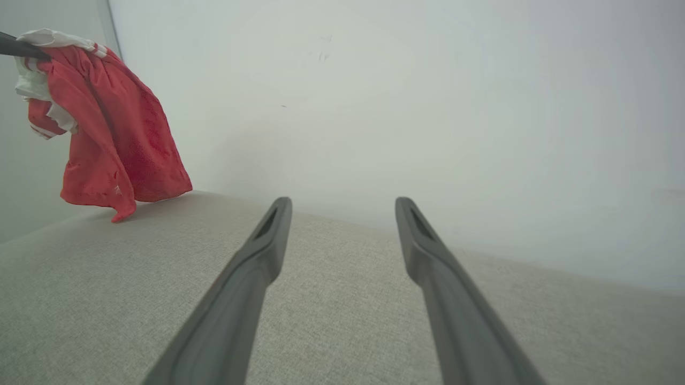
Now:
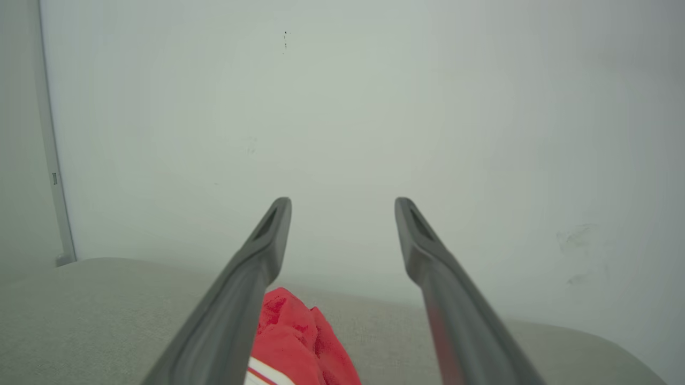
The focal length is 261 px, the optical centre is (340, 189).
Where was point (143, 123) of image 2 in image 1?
[202, 39]
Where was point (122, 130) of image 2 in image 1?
[183, 50]
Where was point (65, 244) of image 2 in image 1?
hidden
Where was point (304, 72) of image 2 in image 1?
out of view
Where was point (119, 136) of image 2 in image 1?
[181, 58]
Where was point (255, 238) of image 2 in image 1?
on the gripper
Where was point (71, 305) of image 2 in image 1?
[130, 235]
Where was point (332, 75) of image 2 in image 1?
out of view
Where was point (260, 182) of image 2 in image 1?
[335, 98]
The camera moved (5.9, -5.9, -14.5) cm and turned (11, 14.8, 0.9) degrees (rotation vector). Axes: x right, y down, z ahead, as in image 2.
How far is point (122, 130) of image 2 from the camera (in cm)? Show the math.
In image 1: (183, 50)
Lens distortion: too large to triangulate
Depth by eye ≈ 73.2 cm
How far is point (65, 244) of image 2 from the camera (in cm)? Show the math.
In image 1: hidden, so can't triangulate
Depth by eye ≈ 84.4 cm
